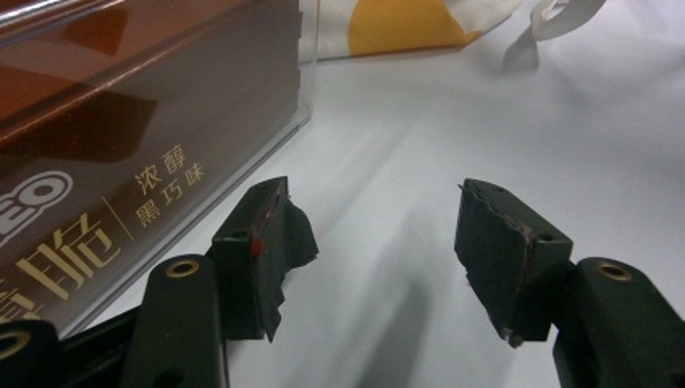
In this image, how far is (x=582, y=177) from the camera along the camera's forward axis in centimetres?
16.7

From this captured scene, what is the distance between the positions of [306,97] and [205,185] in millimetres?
67

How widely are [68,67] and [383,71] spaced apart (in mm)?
155

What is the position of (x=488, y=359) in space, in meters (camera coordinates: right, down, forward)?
(0.047, 0.053, 0.112)

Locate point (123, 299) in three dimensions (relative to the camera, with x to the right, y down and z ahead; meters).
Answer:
(-0.067, 0.032, 0.107)

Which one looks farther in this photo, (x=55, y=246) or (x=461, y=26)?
(x=461, y=26)

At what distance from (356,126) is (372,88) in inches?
1.27

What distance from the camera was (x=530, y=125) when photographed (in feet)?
0.608

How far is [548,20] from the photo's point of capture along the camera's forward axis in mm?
201

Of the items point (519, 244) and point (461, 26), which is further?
point (461, 26)

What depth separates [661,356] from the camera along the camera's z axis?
47mm

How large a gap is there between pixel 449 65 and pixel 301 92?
0.101m

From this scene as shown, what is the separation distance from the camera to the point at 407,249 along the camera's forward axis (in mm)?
133

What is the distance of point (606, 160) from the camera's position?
17.6cm

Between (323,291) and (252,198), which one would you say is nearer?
(252,198)

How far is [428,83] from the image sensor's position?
0.196m

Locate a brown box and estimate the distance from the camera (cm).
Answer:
(121,122), 8.2 cm

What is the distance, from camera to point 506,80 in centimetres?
20.7
